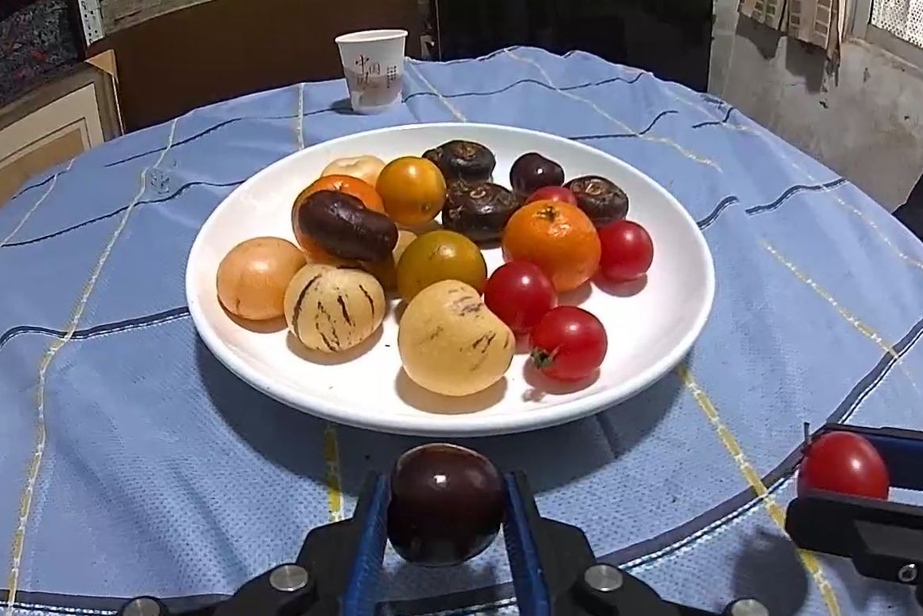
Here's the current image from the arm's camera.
What's nearer the camera in this picture, the paper cup or the dark purple plum?
Answer: The dark purple plum.
Judging by the image, how wide do you think the dark purple plum is?
Answer: 2.7 centimeters.
Estimate the camera's range to the red tomato.
Answer: 9.5 centimeters.
